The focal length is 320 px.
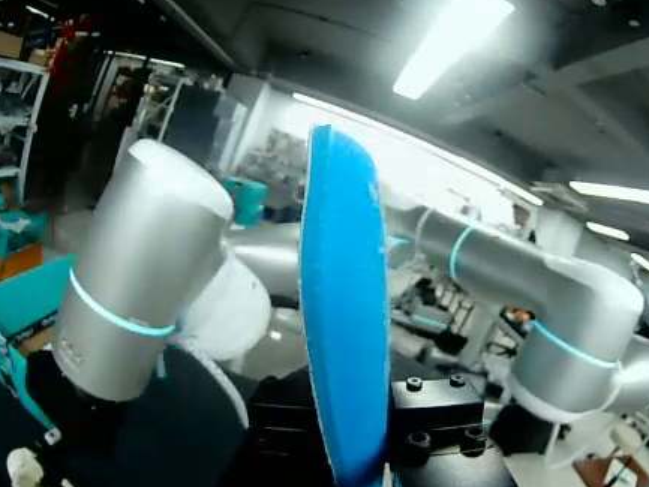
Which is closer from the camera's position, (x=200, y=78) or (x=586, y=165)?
(x=586, y=165)

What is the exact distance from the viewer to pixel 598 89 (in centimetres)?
169.8

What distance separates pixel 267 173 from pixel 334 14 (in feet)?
8.316

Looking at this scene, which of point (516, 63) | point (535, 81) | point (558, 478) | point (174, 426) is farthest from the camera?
point (516, 63)

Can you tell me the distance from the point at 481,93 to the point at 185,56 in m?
4.357

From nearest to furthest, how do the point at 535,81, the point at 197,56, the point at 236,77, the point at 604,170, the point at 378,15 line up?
the point at 535,81 → the point at 378,15 → the point at 604,170 → the point at 197,56 → the point at 236,77

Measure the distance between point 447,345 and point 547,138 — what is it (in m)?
3.081

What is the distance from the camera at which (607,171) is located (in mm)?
2929

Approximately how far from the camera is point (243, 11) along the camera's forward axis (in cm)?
344.2

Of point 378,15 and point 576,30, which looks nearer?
point 576,30

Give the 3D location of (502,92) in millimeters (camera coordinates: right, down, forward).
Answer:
(1716, -1509, 2505)

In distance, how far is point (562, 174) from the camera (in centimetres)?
392.5

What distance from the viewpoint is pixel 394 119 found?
175.57 inches

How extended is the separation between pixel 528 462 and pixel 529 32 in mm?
3253

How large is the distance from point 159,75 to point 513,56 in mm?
4419

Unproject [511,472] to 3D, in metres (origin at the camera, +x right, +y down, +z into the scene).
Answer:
(1.138, 1.504, 1.369)

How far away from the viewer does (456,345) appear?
204.4 cm

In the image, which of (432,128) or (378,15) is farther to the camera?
(432,128)

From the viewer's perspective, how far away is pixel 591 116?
7.058 feet

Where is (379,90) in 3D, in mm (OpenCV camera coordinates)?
(803, -2357, 4432)

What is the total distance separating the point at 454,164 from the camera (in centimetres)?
452.5

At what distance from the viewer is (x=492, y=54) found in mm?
2308

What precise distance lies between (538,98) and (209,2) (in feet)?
12.859
